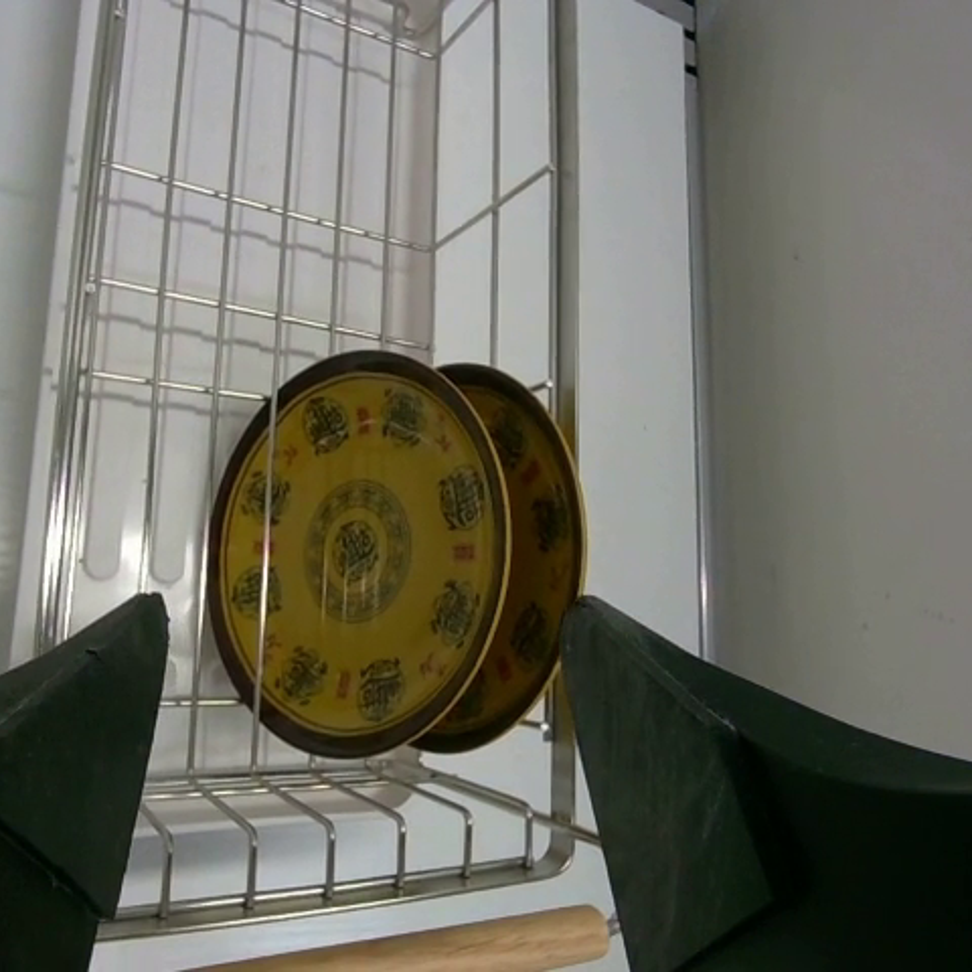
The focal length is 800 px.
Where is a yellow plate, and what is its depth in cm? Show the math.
Location: (379, 578)
Edges: (359, 353), (359, 756)
Span in pixels = 756 - 353 = 403 px
Physical span ≈ 15.1 cm
Depth = focal length × physical span / span in pixels = 800 × 15.1 / 403 = 30.0 cm
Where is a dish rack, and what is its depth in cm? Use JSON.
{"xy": [320, 177], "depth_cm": 41.6}
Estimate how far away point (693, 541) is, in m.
0.519
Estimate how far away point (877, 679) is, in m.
0.473
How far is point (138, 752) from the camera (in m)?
0.129
